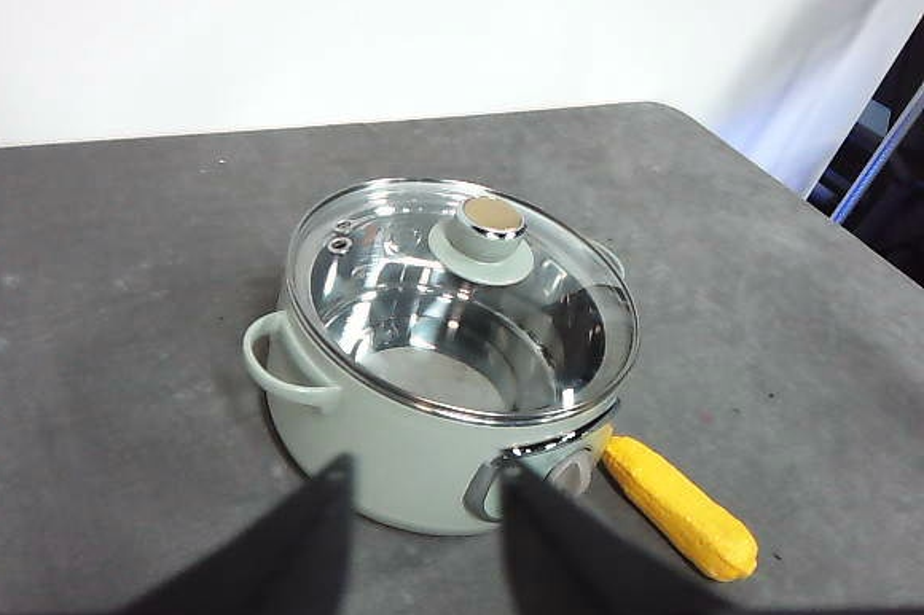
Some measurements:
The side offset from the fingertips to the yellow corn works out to 19.4 cm right.
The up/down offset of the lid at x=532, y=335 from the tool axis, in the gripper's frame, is 12.9 cm down.
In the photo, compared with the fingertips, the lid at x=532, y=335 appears higher.
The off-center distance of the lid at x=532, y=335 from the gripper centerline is 8.3 cm right.
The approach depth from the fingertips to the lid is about 40.8 cm.
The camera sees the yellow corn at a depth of 49.8 cm.
